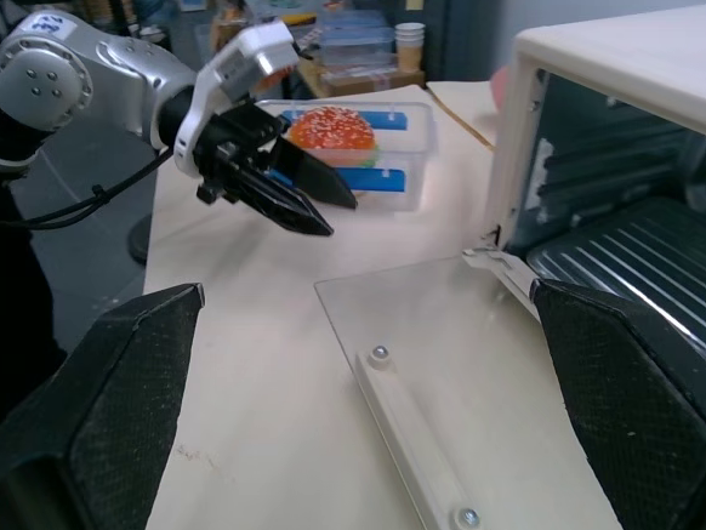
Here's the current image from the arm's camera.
(1) Next: pixel column 670, row 107 or pixel column 417, row 395, which is closer to the camera?
Solution: pixel column 670, row 107
(2) Q: distance between pixel column 670, row 107 and pixel column 417, row 395?
Solution: around 20.2 cm
(3) I want to know how far pixel column 465, row 325 is from the camera.
Solution: around 34.7 cm
(4) Checking: how far is pixel column 404, row 44 from my camera right now?
Solution: around 95.5 cm
(5) ok so pixel column 603, row 260 and pixel column 193, row 440, which one is further away from the camera in this shot
Solution: pixel column 603, row 260
(6) Checking: how far is pixel column 402, row 110 from my camera right now?
Solution: around 54.7 cm
